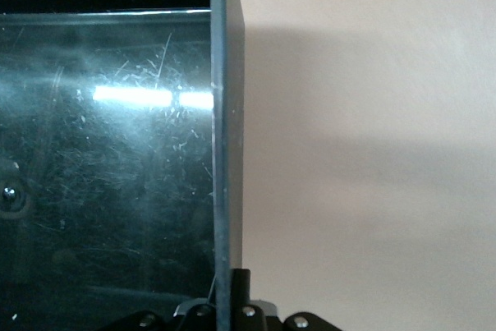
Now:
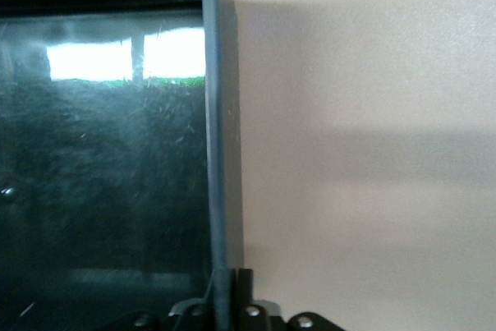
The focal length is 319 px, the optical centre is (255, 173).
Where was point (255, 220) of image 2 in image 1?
[301, 238]
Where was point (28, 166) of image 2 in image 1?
moved
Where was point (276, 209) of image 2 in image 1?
[318, 231]
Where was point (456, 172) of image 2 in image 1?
[454, 215]
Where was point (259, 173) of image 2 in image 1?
[309, 203]
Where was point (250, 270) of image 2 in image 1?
on the gripper
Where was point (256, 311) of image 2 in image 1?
on the gripper
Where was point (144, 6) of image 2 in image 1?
moved
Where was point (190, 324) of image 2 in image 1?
on the gripper
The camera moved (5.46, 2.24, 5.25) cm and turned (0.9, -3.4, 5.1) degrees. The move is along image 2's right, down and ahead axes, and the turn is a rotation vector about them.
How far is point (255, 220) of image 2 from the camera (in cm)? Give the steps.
Match in image 1: (301, 238)
Lens distortion: small
Without the rotation = (301, 238) rotated by (-0.9, 3.4, -5.1) degrees = (327, 239)
Shift in x = 327 - 255 = 72 px
Pixels from centre = 327 - 255 = 72 px
Depth = (focal length · move right - pixels from centre · move ahead) / shift = (319 · 5.46 - 72 · 5.25) / 72 = (1741.74 - 378) / 72 = 1363.74 / 72 = 18.9 cm
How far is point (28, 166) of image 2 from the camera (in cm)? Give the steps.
Match in image 1: it moved, so can't triangulate
Depth ≈ 19.7 cm
